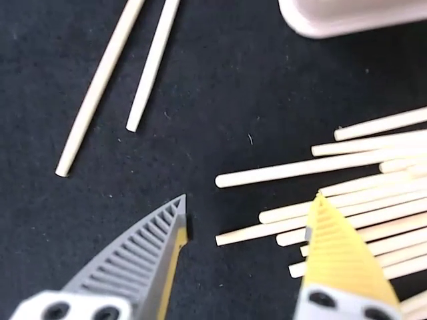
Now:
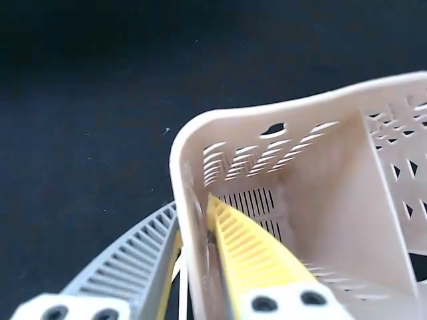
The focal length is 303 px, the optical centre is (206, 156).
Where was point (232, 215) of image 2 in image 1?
moved
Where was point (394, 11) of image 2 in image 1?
out of view
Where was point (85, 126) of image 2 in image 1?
out of view
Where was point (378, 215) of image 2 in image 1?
out of view
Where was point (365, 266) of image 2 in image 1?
out of view
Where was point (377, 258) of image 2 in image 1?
out of view
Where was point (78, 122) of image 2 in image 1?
out of view
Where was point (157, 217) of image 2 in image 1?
on the gripper
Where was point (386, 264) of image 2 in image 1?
out of view
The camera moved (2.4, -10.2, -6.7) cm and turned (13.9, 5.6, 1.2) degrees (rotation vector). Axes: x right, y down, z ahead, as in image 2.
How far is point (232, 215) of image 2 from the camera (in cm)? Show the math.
Match in image 1: it moved, so can't triangulate
Depth by eye ≈ 11.4 cm
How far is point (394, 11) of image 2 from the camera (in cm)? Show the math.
Match in image 1: out of view, so can't triangulate
Depth by eye ≈ 28.9 cm
